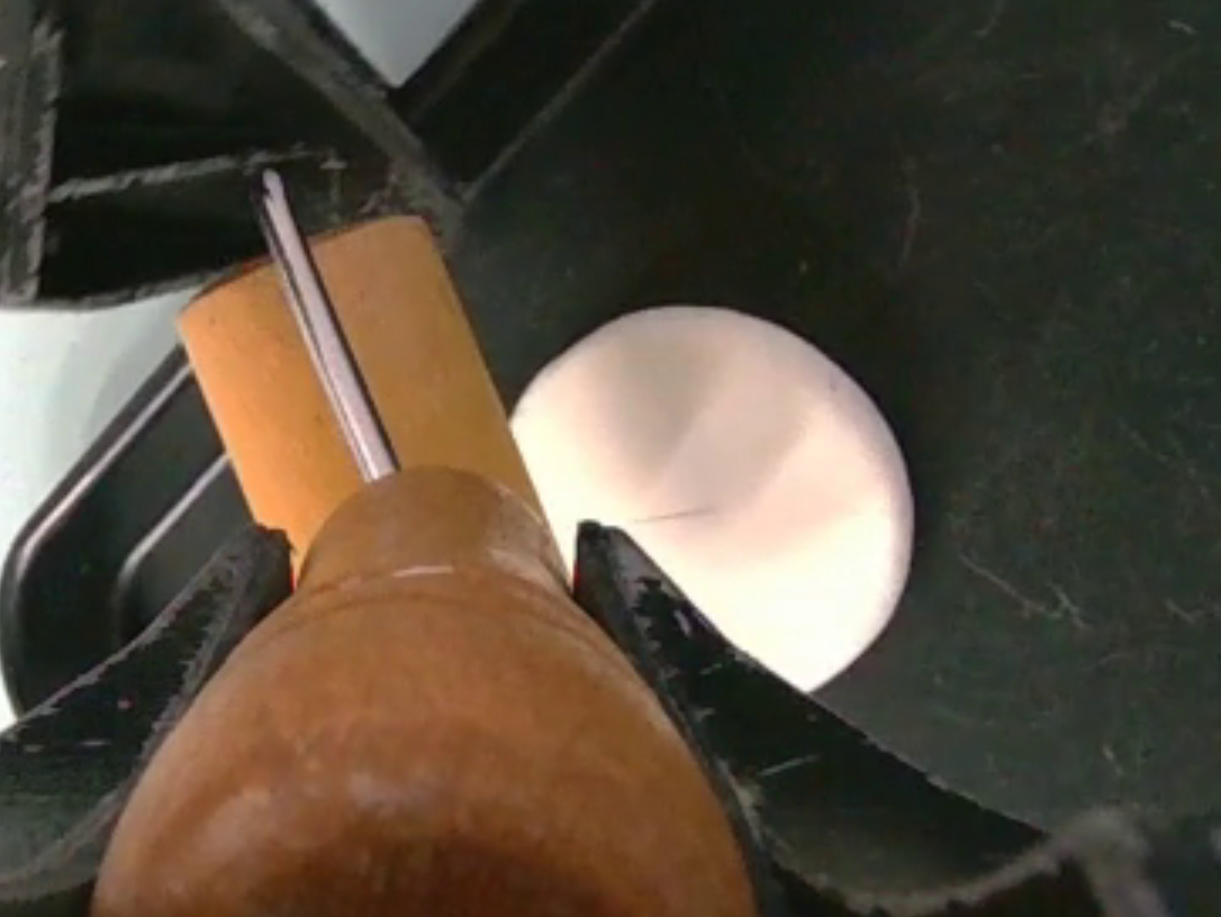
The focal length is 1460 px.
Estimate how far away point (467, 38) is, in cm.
24.3
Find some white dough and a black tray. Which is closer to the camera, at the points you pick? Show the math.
White dough: at (703, 436), depth ~ 24.8 cm
Black tray: at (1182, 21), depth ~ 21.3 cm
Comparison: 21.3 < 24.8
Closer to the camera: black tray
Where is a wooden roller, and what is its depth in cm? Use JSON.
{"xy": [467, 797], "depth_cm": 6.1}
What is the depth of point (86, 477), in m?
0.30
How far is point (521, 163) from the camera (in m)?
0.27
